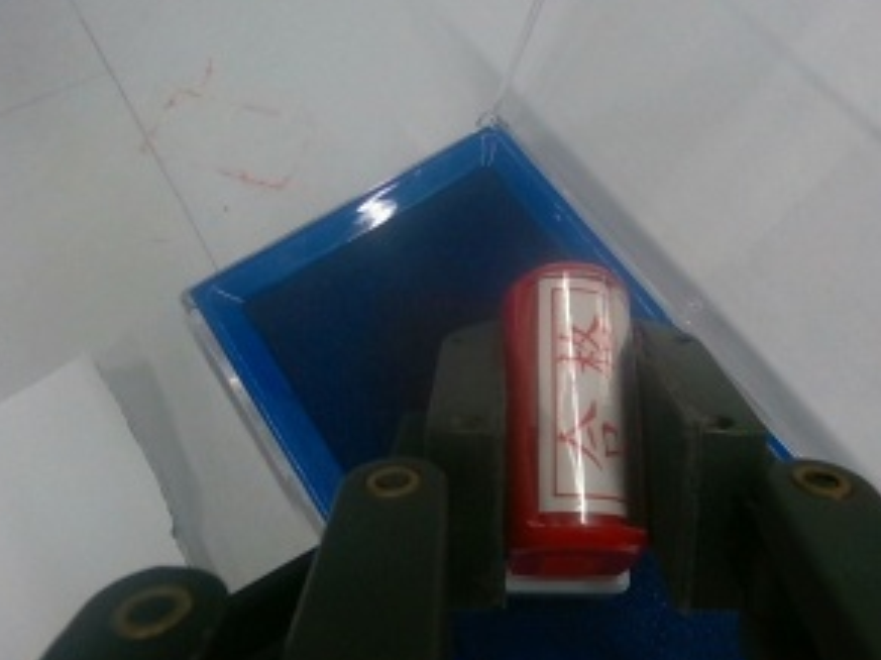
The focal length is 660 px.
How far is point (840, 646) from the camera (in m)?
0.053
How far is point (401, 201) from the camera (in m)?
0.152
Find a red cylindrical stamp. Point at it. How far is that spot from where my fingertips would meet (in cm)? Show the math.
Where the fingertips would meet: pixel (559, 392), depth: about 11.2 cm
Red cylindrical stamp: pixel (567, 349), depth: about 9.3 cm
Ahead = object depth - fingertip depth = 9.3 - 11.2 = -1.9 cm
Right of the fingertips: about 0.0 cm
Down from the fingertips: about -0.7 cm
Distance = sqrt(ahead^2 + right^2 + down^2) = sqrt((-1.9)^2 + 0.0^2 + (-0.7)^2) = 2.0 cm
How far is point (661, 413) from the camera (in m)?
0.083
